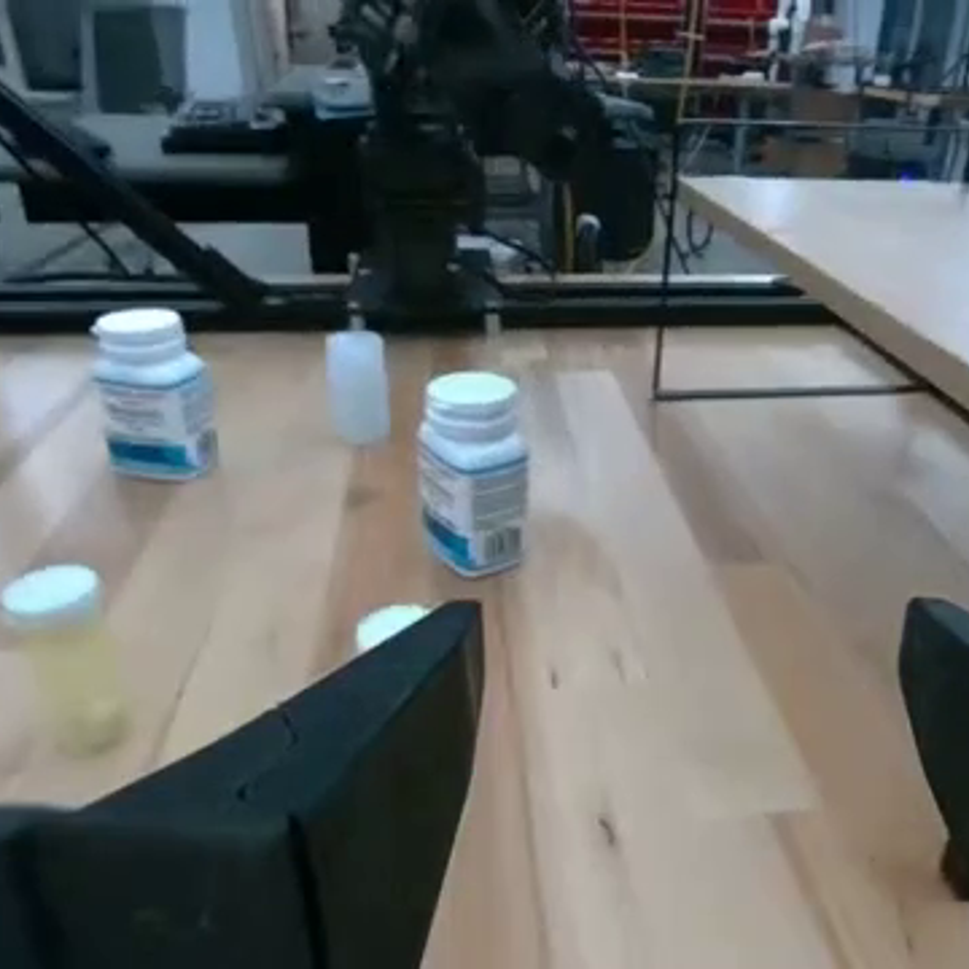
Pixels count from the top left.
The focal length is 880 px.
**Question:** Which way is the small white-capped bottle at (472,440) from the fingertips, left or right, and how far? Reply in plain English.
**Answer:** Probably 7 centimeters left.

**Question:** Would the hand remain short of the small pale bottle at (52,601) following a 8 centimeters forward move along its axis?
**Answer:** yes

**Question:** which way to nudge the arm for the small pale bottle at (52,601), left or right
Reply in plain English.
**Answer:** Should be left.

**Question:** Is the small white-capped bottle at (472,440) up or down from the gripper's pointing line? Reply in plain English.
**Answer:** The gripper should go down.

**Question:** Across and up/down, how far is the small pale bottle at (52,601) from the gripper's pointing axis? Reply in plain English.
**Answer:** Move the gripper 19 centimeters left and 7 centimeters down.

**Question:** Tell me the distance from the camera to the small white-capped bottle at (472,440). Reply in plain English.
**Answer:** It's about 38 centimeters away.

